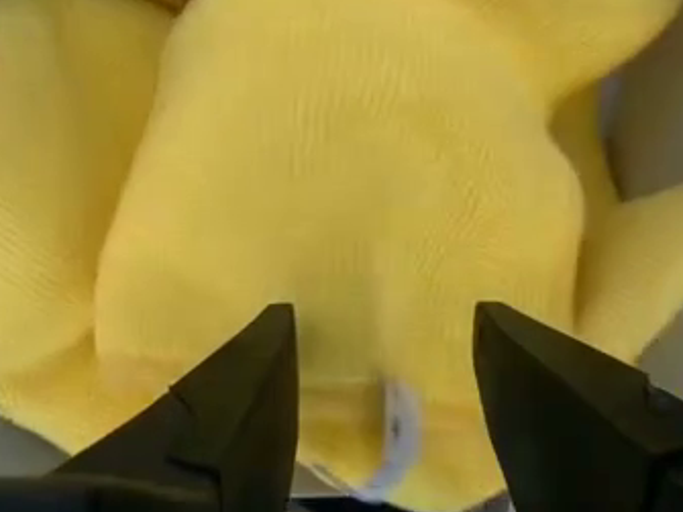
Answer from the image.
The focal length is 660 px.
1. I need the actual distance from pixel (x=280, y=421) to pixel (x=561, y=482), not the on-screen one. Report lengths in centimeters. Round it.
3 centimeters
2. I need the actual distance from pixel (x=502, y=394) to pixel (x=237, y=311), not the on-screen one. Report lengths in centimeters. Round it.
6 centimeters
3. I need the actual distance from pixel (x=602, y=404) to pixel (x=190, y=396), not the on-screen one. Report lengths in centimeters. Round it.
4 centimeters
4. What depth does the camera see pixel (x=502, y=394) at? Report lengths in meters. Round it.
0.09 meters
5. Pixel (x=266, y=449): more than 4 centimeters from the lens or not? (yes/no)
yes
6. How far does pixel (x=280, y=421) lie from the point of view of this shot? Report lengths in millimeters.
85 millimeters
